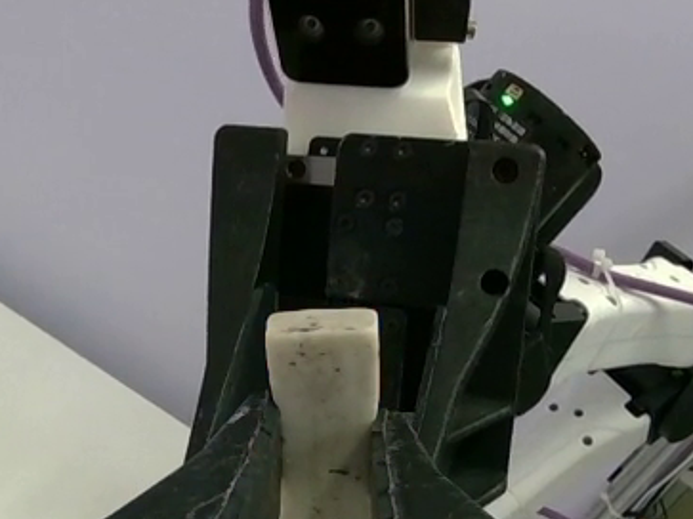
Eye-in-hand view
need distance the point at (310,111) to the point at (247,453)
Use mm. Digits only.
159

How far is the point at (525,453) from me, looking through this camera in mm? Digits only.
518

How far does the camera sit from the point at (104,415) in mm? Digits only.
714

What depth does the camera see the point at (384,310) at in mm? Digits only.
232

Which of the point at (638,472) or the point at (625,346) is the shorter distance from the camera?
point at (625,346)

How much distance separates the camera from the point at (247,453) in mm? Digits only.
110

how far is the point at (104,415) from the point at (638,472) in real life
Use mm. Digits only.
571

